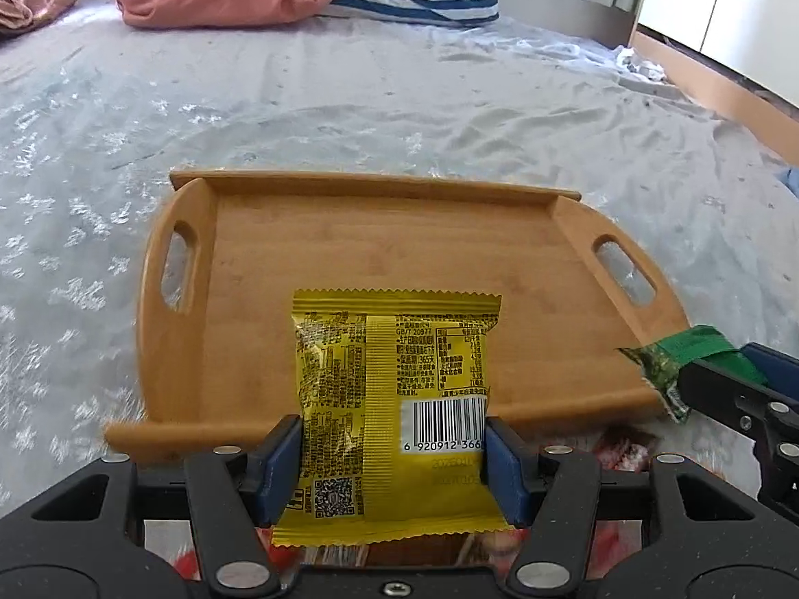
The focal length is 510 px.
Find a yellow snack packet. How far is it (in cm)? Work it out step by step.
Pixel: (397, 391)
Edge pixels: (386, 291), (391, 540)
Size in pixels = sqrt((391 - 386)**2 + (540 - 291)**2) = 249 px
Actual size ~ 7.8 cm
Depth = focal length * actual size / size in pixels = 510 * 7.8 / 249 = 16.0 cm
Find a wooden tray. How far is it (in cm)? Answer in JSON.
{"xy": [400, 256], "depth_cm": 37.3}
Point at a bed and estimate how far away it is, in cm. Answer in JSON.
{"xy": [22, 158], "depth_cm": 40.3}
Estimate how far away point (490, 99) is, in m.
0.748
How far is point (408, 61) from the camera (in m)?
0.851
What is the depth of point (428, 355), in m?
0.157
